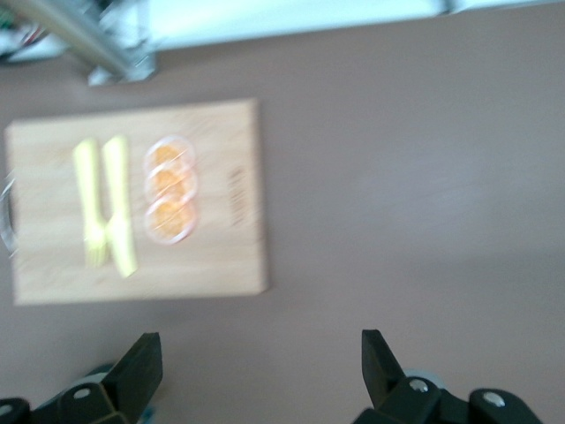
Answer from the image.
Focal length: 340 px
From the hand's current position, the cutting board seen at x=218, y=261 is to the left.
The approach-axis offset between the TCP and the cutting board is 26.0 cm.
